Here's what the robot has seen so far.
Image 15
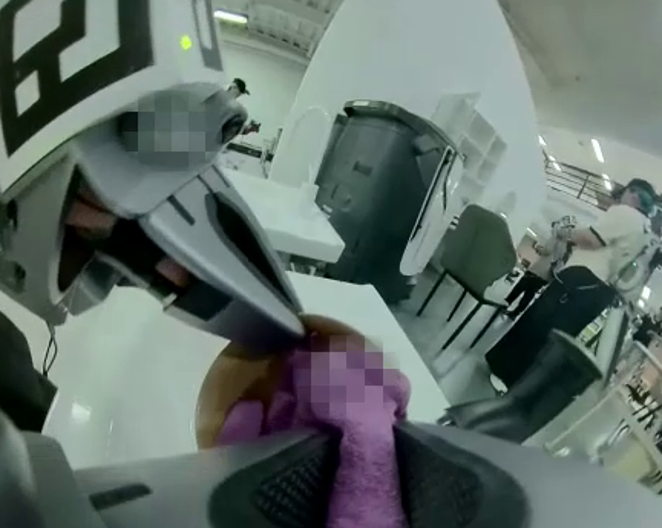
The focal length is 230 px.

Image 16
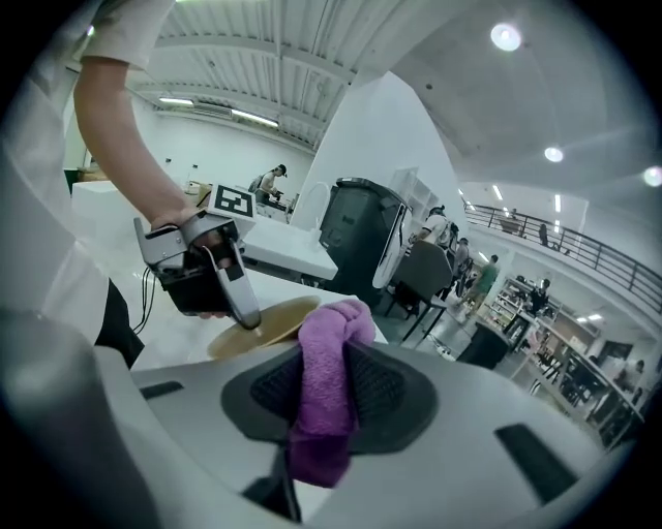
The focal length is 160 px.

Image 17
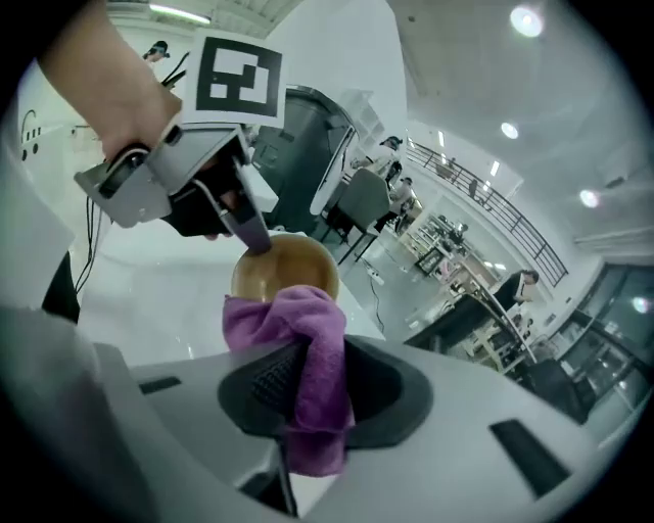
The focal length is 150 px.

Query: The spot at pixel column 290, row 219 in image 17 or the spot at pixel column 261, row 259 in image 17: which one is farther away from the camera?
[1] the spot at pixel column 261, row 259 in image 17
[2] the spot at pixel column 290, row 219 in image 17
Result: [2] the spot at pixel column 290, row 219 in image 17
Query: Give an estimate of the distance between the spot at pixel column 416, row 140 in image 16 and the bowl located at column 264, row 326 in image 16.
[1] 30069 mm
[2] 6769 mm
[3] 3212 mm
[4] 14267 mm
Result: [3] 3212 mm
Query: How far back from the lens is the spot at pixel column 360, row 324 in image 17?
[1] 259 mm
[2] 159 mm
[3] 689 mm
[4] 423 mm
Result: [1] 259 mm
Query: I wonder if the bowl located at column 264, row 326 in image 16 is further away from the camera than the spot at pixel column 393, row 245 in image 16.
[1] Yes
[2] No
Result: [2] No
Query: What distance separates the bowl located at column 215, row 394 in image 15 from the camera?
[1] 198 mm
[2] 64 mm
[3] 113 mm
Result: [3] 113 mm
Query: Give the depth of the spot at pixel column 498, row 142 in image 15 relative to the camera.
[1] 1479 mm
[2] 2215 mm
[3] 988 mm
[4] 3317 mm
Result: [2] 2215 mm
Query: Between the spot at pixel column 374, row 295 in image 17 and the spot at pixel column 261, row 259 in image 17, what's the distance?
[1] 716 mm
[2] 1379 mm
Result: [2] 1379 mm
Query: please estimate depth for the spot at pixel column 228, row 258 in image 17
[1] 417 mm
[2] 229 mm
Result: [2] 229 mm
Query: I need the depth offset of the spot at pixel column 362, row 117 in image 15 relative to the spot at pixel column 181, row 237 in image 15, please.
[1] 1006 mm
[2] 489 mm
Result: [1] 1006 mm
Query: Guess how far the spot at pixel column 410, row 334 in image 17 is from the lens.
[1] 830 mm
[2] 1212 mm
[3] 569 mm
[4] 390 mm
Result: [2] 1212 mm
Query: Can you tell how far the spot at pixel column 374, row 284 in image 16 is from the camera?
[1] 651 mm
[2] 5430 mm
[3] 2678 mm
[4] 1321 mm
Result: [4] 1321 mm
